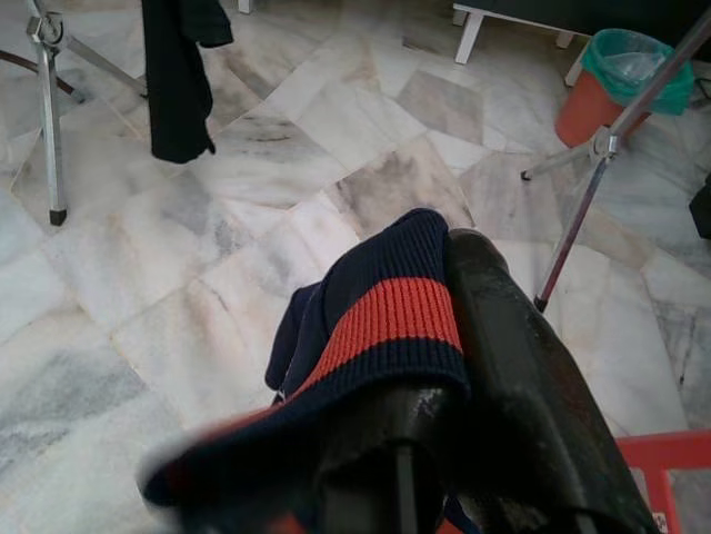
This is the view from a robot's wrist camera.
the surface at 139,185/the surface at 361,495 closer to camera: the surface at 361,495
viewer distance to the surface at 38,460: 72.1cm
estimated depth of the surface at 151,389: 79.9cm
distance from the surface at 139,185 to the surface at 688,189: 149.5cm
